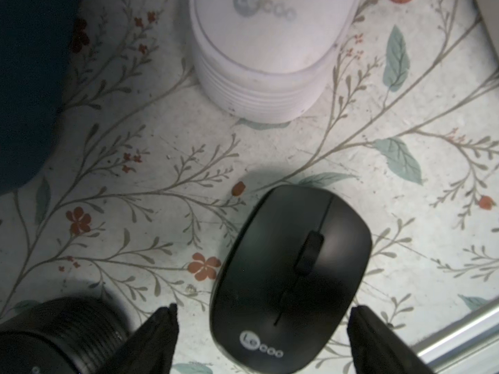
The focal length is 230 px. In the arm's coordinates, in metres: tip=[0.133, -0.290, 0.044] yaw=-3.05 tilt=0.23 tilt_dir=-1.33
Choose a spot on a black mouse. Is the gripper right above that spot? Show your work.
Black mouse: at (291, 280)
Where the gripper would land: (259, 313)
Error right in the image ~ 0.013 m
Error up in the image ~ 0.015 m
Image right, in the arm's axes = (cos(yaw), sin(yaw)) = (cos(-3.05), sin(-3.05)) = (-0.996, -0.091)
Image up, in the arm's axes = (-sin(yaw), cos(yaw)) = (0.091, -0.996)
Move = error right * image right + error up * image up = 0.013 * (-0.996, -0.091) + 0.015 * (0.091, -0.996) = (-0.012, -0.016) m
New position = tip + move = (0.133, -0.290) + (-0.012, -0.016) = (0.121, -0.306) m
Distance to move = sqrt((-0.012)**2 + (-0.016)**2) = 0.02000 m
Lined up (within 0.02 m)? 0.02000 >= 0.02, so no
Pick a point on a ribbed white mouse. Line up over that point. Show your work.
Ribbed white mouse: at (270, 34)
Where the gripper would land: (259, 313)
Error right in the image ~ 0.005 m
Error up in the image ~ 0.098 m
Image right, in the arm's axes = (cos(yaw), sin(yaw)) = (cos(-3.05), sin(-3.05)) = (-0.996, -0.091)
Image up, in the arm's axes = (-sin(yaw), cos(yaw)) = (0.091, -0.996)
Move = error right * image right + error up * image up = 0.005 * (-0.996, -0.091) + 0.098 * (0.091, -0.996) = (0.004, -0.098) m
New position = tip + move = (0.133, -0.290) + (0.004, -0.098) = (0.137, -0.388) m
Distance to move = sqrt(0.004**2 + (-0.098)**2) = 0.098 m
Lined up already (within 0.02 m)? 0.098 >= 0.02, so no
